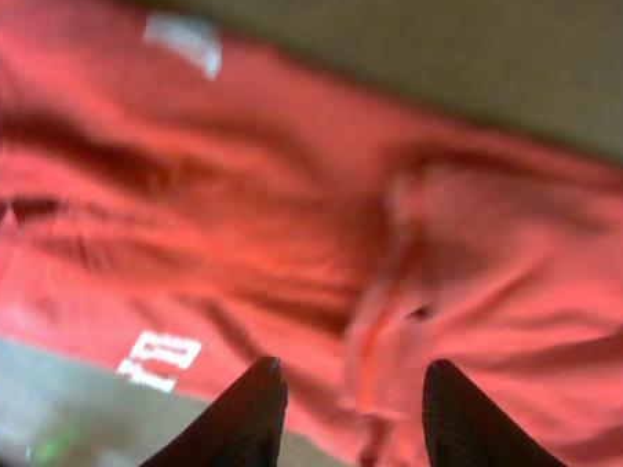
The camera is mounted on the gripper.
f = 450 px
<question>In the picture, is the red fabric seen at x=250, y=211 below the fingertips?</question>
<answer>no</answer>
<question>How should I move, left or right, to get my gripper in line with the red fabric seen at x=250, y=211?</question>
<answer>left</answer>
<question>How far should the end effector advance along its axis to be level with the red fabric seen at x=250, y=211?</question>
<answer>13.3 cm</answer>
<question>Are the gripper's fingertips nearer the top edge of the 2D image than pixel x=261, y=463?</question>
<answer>yes</answer>
